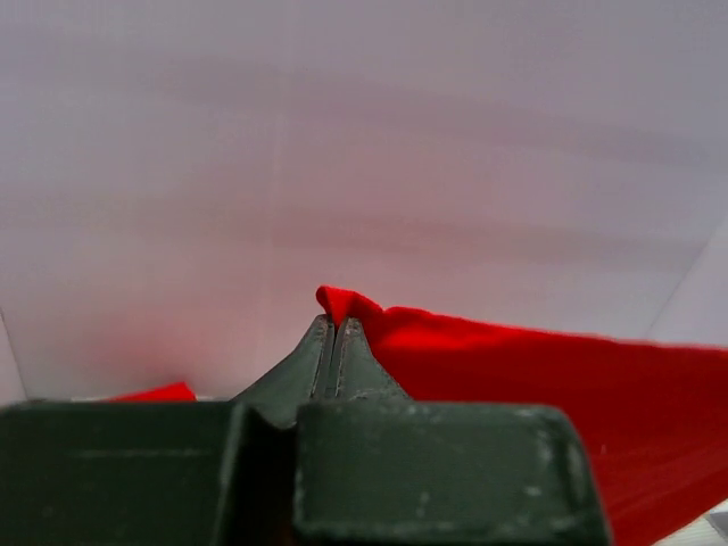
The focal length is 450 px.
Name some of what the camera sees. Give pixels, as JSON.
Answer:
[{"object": "cloth", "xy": [546, 399]}]

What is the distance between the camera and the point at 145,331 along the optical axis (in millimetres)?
713

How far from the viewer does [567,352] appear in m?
0.164

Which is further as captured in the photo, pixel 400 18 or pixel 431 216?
pixel 431 216

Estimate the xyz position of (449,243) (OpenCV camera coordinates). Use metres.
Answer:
(0.156, -0.055, 0.737)

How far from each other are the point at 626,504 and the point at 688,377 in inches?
2.26

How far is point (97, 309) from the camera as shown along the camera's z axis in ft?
2.216

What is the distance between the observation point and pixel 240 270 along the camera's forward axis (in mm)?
687

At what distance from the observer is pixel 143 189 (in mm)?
595

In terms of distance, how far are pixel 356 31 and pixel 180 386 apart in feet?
1.966

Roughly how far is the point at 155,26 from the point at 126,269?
0.328 m

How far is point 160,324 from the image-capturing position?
2.336 feet

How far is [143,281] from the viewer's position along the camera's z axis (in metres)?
0.666

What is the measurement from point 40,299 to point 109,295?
0.311 feet

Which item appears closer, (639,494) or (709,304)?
(639,494)

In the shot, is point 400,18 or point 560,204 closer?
point 400,18

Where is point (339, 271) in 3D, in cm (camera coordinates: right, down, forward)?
(-2.5, -1.0, 72.3)

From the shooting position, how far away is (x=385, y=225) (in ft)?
2.283
